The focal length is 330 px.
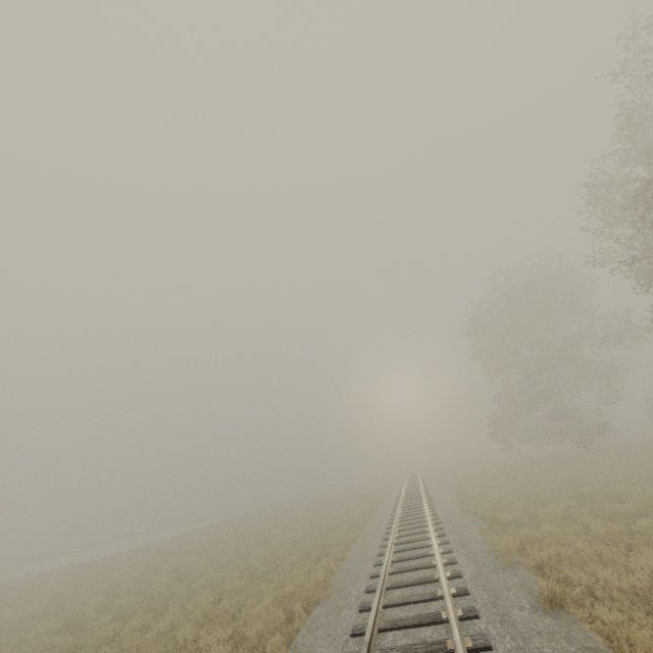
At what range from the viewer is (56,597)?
60.5ft

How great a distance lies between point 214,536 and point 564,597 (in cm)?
2983

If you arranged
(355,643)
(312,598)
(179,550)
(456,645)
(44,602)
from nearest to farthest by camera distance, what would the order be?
(456,645)
(355,643)
(312,598)
(44,602)
(179,550)

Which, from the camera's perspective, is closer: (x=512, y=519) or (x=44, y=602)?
(x=512, y=519)

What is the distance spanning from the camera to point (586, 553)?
8.68 metres

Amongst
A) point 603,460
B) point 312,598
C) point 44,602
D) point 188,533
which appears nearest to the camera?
point 312,598

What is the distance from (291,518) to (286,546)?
11779 mm

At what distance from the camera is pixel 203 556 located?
20891 millimetres

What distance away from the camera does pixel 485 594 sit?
23.0 feet

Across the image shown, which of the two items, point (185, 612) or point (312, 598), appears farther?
point (185, 612)

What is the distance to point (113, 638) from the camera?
427 inches

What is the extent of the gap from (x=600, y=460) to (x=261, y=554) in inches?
934

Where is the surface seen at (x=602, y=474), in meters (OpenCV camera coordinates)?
(15.02, 8.08, 17.77)

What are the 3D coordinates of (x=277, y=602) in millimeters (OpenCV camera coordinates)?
(-1620, 9034, 10688)

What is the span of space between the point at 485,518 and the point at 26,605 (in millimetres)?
24814

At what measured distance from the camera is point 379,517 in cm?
1967

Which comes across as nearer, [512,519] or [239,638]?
[239,638]

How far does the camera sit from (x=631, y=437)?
32.3 metres

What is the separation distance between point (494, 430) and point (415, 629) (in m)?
28.1

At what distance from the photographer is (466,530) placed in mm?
12758

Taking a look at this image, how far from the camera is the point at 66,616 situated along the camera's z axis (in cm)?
1302

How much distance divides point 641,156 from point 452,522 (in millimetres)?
17869
